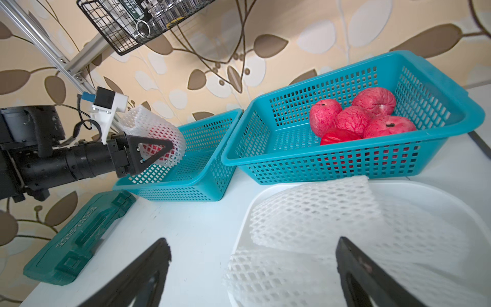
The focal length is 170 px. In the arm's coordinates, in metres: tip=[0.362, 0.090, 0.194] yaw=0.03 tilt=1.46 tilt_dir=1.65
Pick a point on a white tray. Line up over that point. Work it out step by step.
White tray: at (451, 202)
Where the gripper would land: below the image
Gap right in the image ≈ 0.164 m
Gap up in the image ≈ 0.065 m
Image right, in the arm's axes = (cos(yaw), sin(yaw)) = (cos(0.03), sin(0.03)) = (1.000, 0.030)
Image up, in the arm's axes = (-sin(yaw), cos(yaw)) = (-0.030, 1.000)
Move = gap right × image right + gap up × image up = 0.164 × (1.000, 0.030) + 0.065 × (-0.030, 1.000) = (0.162, 0.070) m
New position = tip + move = (0.362, 0.090) + (0.162, 0.070) = (0.524, 0.160) m
Distance to move = √(0.162² + 0.070²) = 0.176 m
Lined up already (within 0.02 m)? 0.176 ≥ 0.02, so no
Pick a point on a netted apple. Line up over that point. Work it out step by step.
Netted apple: at (152, 127)
Where the gripper would land: below the image
Gap right in the image ≈ -0.185 m
Gap up in the image ≈ 0.234 m
Image right, in the arm's axes = (cos(yaw), sin(yaw)) = (cos(0.03), sin(0.03)) = (1.000, 0.030)
Image up, in the arm's axes = (-sin(yaw), cos(yaw)) = (-0.030, 1.000)
Move = gap right × image right + gap up × image up = -0.185 × (1.000, 0.030) + 0.234 × (-0.030, 1.000) = (-0.192, 0.228) m
New position = tip + move = (0.362, 0.090) + (-0.192, 0.228) = (0.170, 0.318) m
Distance to move = √((-0.192)² + 0.228²) = 0.298 m
Lined up already (within 0.02 m)? 0.298 ≥ 0.02, so no
